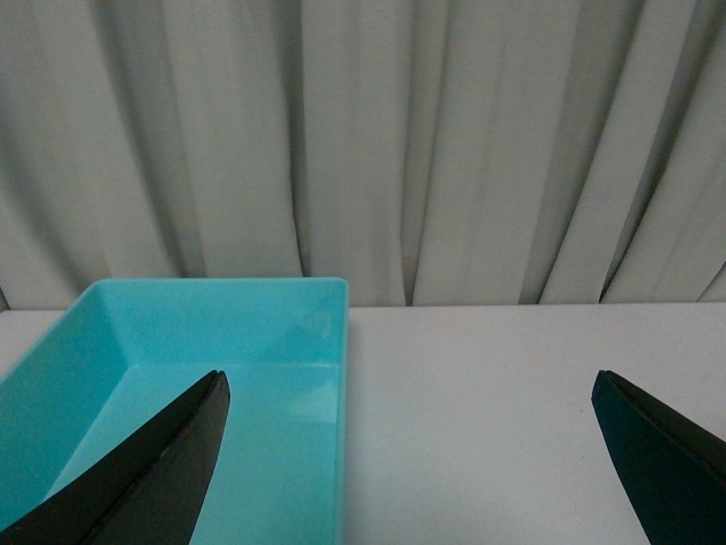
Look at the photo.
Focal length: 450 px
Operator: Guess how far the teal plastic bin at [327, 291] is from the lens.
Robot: 17.0 inches
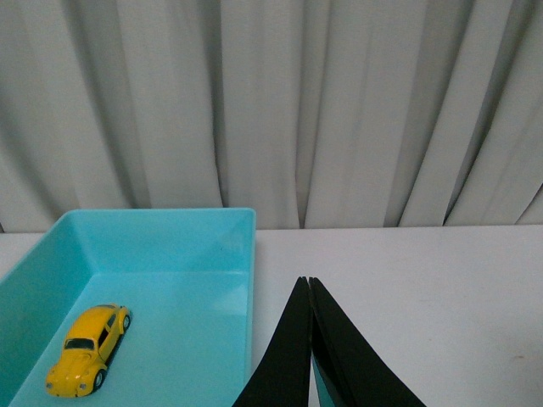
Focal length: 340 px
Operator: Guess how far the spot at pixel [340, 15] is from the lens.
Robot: 15.5 inches
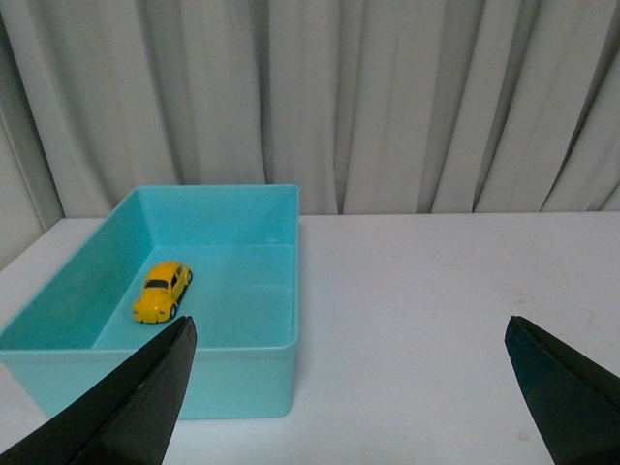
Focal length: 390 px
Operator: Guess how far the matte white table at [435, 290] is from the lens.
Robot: 20.8 inches
